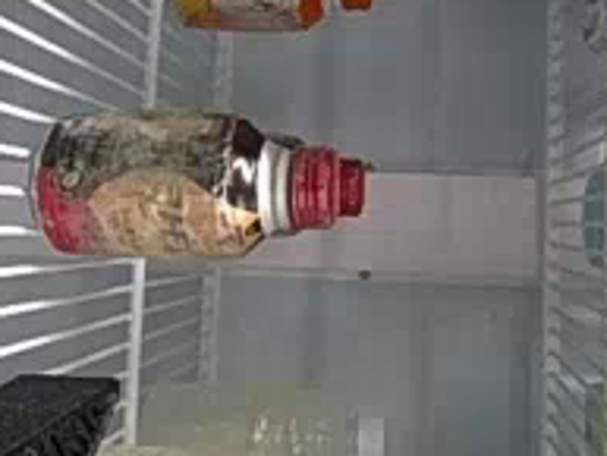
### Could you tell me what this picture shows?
It shows the inside of what looks like a fridge with white wire shelves, seen sideways, with a labelled bottle on one shelf, part of an orange-topped container and a dark object near a corner.

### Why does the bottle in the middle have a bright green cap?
It doesn't; its cap is red.

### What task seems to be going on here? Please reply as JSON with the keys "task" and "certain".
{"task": "possibly reaching for or placing items on a wire shelf", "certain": false}

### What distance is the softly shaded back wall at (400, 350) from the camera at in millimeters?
584 millimeters

